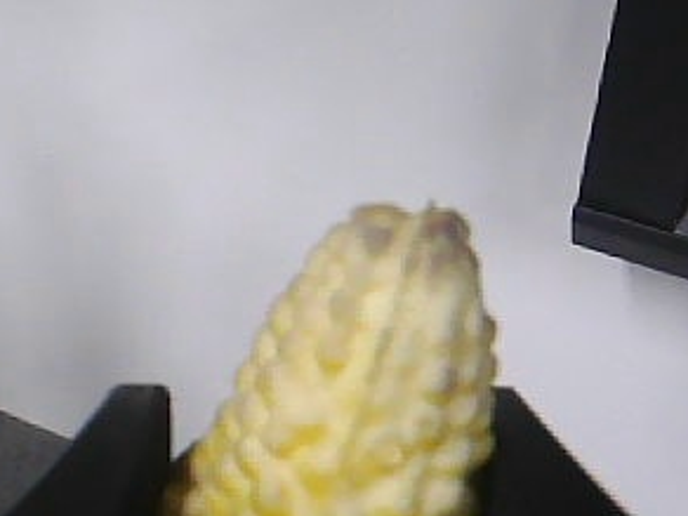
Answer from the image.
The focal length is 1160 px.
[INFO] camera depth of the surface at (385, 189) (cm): 56.3
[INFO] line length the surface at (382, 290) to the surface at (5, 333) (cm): 69.4
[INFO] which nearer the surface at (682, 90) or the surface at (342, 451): surface at (342, 451)
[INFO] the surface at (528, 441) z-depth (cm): 10.1
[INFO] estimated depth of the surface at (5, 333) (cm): 75.3
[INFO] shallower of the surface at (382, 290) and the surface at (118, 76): surface at (382, 290)
